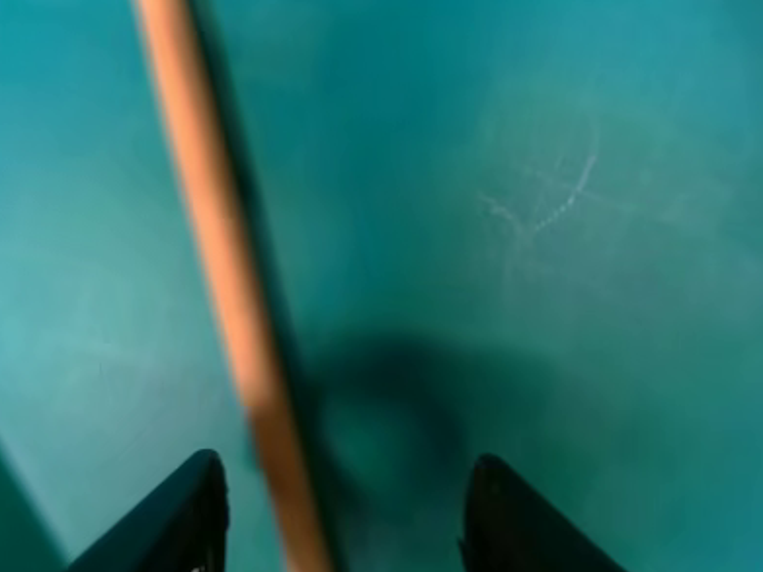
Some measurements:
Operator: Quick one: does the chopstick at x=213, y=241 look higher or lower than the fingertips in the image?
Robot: higher
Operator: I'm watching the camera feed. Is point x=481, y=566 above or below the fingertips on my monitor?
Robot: below
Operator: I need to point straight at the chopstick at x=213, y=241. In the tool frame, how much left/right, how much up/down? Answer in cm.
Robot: 2.0 cm left / 3.2 cm up
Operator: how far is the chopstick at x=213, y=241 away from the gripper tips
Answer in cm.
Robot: 4.2 cm
